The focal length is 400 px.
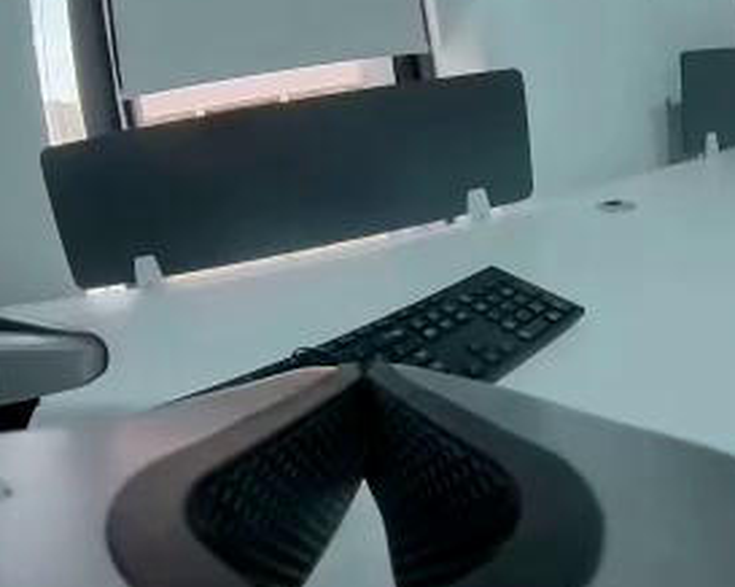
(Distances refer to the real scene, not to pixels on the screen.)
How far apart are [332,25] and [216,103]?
0.31m

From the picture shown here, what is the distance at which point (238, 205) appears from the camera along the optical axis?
58.1cm

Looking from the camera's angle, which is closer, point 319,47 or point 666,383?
point 666,383

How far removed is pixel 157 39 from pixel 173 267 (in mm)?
480

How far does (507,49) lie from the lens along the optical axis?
628 millimetres

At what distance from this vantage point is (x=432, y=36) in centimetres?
76.9

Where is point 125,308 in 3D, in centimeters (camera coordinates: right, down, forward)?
(-35.0, 3.6, 56.3)

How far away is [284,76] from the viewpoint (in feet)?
2.67

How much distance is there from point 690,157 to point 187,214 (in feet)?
3.48

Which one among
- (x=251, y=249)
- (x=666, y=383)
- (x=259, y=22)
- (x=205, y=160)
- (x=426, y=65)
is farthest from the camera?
(x=426, y=65)

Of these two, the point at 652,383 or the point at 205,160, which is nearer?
the point at 652,383

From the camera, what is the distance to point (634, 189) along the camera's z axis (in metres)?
0.66

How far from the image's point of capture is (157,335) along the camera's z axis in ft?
1.60

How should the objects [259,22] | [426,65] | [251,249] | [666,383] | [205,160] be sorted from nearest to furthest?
[666,383] → [205,160] → [251,249] → [259,22] → [426,65]

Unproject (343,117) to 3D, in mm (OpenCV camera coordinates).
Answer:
(-37, -254, 553)

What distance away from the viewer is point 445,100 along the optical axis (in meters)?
0.57

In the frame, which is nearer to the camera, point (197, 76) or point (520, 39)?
point (520, 39)

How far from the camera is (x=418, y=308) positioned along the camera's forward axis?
0.41 metres

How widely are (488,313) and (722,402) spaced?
0.21 meters

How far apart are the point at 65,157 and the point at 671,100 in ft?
4.12

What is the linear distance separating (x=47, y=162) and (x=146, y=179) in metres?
0.16

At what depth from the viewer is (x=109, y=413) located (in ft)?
1.19

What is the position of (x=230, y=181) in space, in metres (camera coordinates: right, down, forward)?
(-0.203, -0.155, 0.564)
